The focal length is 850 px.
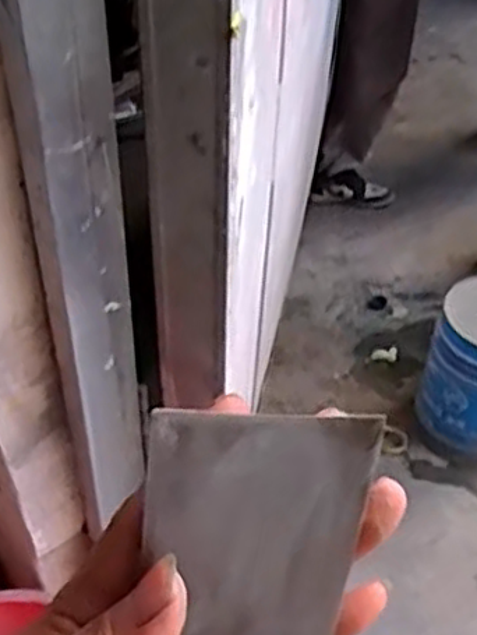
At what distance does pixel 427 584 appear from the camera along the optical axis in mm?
1732

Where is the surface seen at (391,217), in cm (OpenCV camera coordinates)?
(49.2, -31.8, 290.1)

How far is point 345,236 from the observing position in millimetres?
2840

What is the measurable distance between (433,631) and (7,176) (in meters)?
1.273

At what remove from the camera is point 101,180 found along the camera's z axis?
2.630 feet

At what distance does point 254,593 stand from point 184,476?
0.053 metres

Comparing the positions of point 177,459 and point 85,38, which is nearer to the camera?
point 177,459

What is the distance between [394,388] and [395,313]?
1.012 feet

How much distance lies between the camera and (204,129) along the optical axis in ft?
2.559

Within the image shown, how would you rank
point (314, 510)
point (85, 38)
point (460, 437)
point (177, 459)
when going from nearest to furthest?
point (177, 459) < point (314, 510) < point (85, 38) < point (460, 437)

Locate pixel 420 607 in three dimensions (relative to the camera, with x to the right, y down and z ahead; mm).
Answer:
(362, 577, 1678)

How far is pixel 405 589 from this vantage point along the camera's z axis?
170.6cm

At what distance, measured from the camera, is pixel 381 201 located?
9.600 feet

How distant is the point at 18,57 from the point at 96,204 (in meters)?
0.158

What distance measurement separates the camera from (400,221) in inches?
112.90

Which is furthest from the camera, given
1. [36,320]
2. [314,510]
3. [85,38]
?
[36,320]

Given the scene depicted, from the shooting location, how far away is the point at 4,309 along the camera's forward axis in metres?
0.856

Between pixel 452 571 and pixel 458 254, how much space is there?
1.248 meters

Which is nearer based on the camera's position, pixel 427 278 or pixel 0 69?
pixel 0 69

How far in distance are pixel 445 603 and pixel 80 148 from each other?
130.1 cm

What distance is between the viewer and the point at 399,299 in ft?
8.556

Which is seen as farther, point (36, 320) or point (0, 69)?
point (36, 320)

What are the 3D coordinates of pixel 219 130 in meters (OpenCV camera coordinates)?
(-0.018, -0.163, 0.781)
